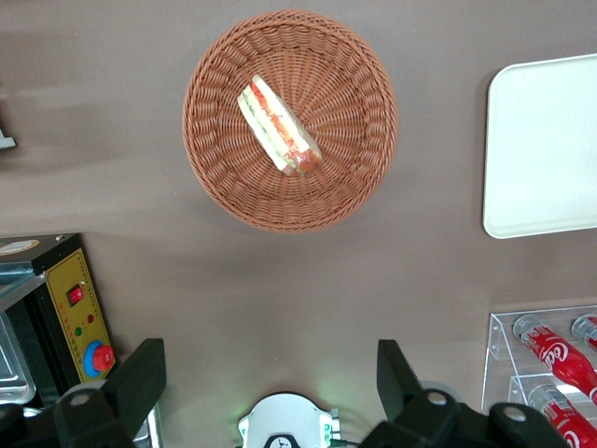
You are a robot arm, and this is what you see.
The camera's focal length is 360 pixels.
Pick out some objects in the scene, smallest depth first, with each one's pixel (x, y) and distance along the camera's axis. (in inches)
wrapped sandwich: [276, 128]; 17.6 in
brown wicker basket: [329, 77]; 20.0 in
red soda bottle: [575, 428]; 20.3 in
black and yellow oven: [54, 334]; 20.5 in
red soda bottle: [567, 363]; 21.2 in
white tray: [541, 171]; 22.3 in

